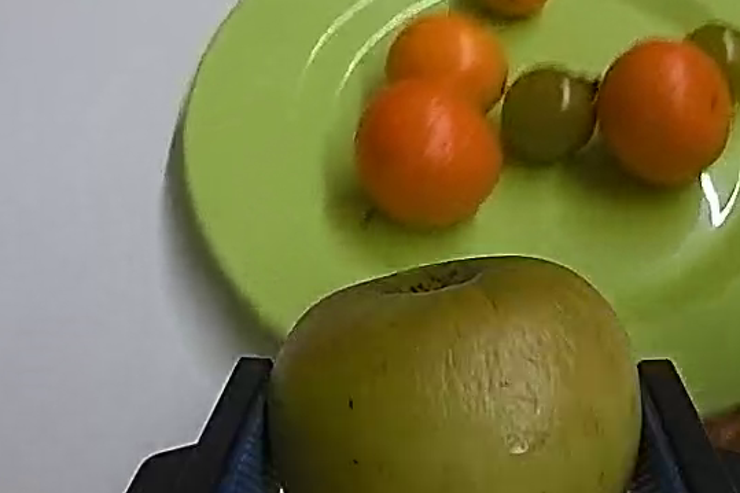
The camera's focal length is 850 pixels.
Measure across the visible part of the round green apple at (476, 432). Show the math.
True span ≈ 4.5 cm
Endpoints: (272, 450), (640, 419)
Apparent span = √((640 - 272)² + (450 - 419)²) = 369 px
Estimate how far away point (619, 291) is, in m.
0.224
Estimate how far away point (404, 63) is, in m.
0.247
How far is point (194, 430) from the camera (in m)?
0.203
